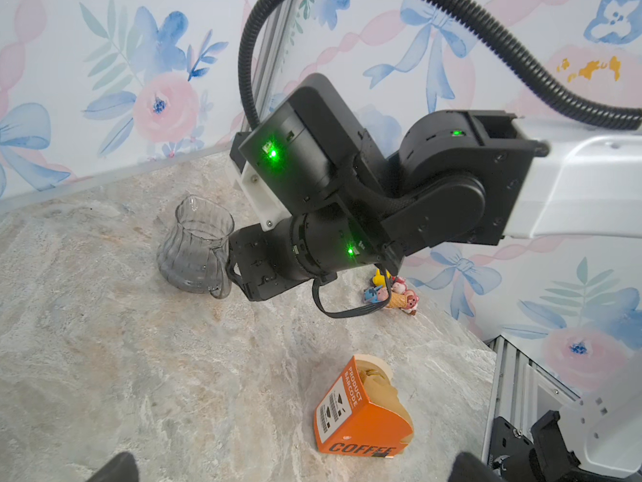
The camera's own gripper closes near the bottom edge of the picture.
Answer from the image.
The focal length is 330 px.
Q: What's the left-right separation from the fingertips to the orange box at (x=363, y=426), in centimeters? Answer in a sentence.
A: Seen from the wrist camera, the orange box at (x=363, y=426) is offset from the fingertips by 7.5 cm to the right.
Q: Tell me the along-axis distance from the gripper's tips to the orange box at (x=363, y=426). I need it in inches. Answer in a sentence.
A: Looking down the gripper's axis, the fingertips are behind the orange box at (x=363, y=426) by 7.5 in.
